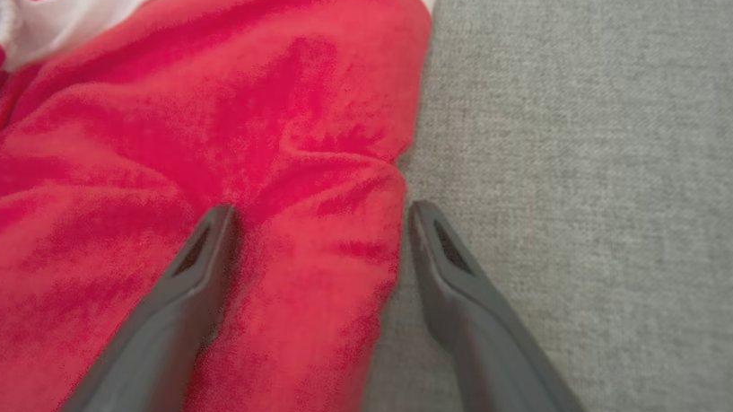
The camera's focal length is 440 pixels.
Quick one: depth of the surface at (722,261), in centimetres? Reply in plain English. 9.4 cm or so.
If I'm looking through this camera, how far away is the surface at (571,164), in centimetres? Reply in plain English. Around 10.9 cm.
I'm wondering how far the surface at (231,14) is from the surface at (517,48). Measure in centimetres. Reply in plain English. About 7.8 cm apart.
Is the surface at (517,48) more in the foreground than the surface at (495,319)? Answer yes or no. no
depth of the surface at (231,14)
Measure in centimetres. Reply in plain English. Approximately 10.8 cm.
